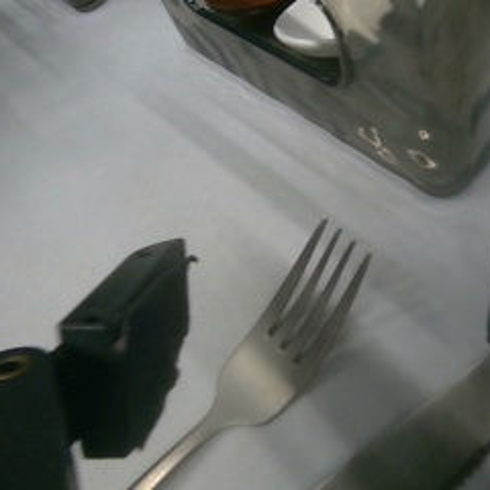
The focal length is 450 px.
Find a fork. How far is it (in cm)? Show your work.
Location: (272, 362)
Endpoints: (232, 356), (292, 399)
Size in the image = √((292 - 232)² + (399 - 356)²) = 74 px
Physical size ≈ 2.3 cm
Distance from the camera = focal length · physical size / size in the image = 450 · 2.3 / 74 = 14.0 cm
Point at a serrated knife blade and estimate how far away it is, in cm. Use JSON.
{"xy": [427, 454], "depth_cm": 11.0}
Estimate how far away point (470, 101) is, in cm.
10.3
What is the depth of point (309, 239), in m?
0.142
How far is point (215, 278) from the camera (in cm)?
14.8
